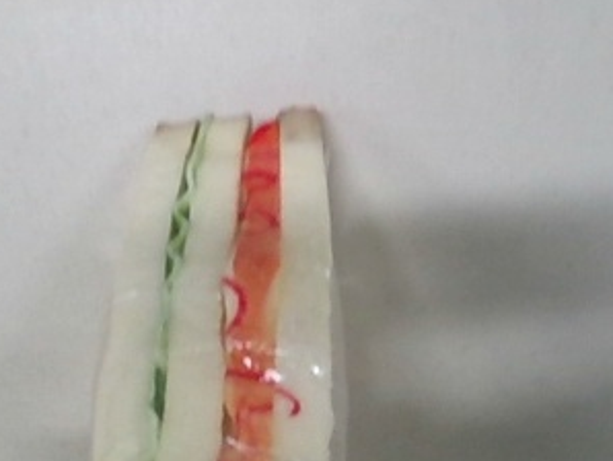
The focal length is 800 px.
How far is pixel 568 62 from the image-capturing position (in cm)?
21.8

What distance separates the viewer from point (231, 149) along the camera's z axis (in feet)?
0.68

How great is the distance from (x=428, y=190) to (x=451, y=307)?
34 millimetres

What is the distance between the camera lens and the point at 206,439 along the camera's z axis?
145mm

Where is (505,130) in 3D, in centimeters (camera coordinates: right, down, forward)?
(5.4, -2.7, 22.1)

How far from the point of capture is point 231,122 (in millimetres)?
218

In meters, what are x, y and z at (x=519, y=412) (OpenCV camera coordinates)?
(0.061, 0.053, 0.231)

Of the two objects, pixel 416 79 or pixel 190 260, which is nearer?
pixel 190 260

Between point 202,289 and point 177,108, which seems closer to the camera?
point 202,289

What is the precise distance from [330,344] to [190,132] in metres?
0.09

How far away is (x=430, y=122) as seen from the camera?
22.1cm

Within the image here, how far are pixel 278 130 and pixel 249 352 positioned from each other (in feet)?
0.25

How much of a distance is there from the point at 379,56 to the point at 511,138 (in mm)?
42

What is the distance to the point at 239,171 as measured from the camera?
19.7 centimetres

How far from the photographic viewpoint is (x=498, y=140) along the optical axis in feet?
0.73

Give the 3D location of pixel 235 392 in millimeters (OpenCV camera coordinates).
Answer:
(-13, 30, 149)

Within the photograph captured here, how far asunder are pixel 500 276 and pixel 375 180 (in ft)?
0.15

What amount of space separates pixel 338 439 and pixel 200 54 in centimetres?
11.7

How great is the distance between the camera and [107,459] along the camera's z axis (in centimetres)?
14.4

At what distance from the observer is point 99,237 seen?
0.748 feet
